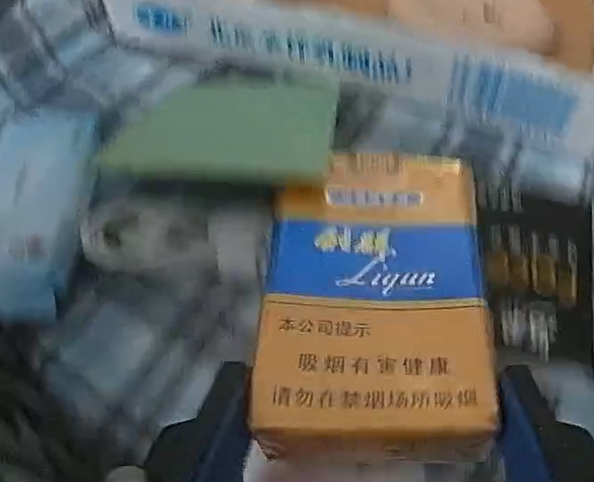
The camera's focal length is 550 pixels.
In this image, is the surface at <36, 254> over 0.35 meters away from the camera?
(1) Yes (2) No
2
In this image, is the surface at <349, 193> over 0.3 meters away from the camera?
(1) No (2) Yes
1
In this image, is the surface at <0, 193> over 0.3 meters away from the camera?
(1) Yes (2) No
2
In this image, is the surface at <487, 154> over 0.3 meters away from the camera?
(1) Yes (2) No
2
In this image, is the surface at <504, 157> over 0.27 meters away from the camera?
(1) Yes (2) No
2
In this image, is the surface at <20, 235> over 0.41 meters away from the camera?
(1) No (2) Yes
1
